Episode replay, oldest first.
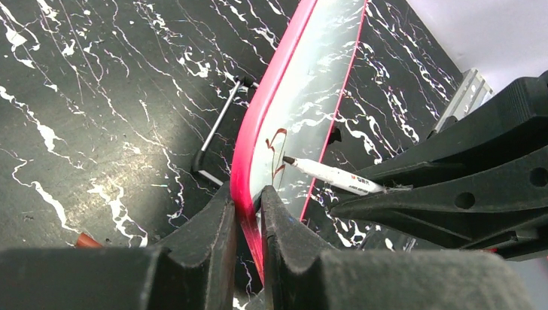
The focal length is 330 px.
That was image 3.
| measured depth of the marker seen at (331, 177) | 7.2 in. |
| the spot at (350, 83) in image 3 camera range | 21.4 in. |
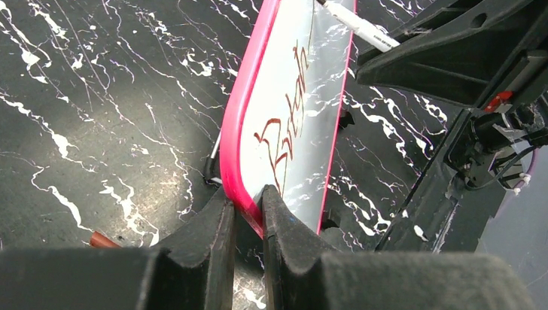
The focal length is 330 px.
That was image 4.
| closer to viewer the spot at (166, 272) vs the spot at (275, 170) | The spot at (166, 272). |
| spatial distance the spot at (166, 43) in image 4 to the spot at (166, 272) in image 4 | 16.5 in. |
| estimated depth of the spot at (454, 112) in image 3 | 26.7 in. |
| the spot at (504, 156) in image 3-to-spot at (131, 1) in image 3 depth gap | 8.7 in. |
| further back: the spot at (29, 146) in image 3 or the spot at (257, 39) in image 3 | The spot at (257, 39) in image 3. |
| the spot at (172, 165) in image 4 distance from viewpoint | 14.2 in. |
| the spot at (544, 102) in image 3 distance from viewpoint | 5.6 in. |
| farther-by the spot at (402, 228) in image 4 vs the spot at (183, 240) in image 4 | 14.4 in. |
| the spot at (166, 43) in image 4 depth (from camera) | 16.1 in. |
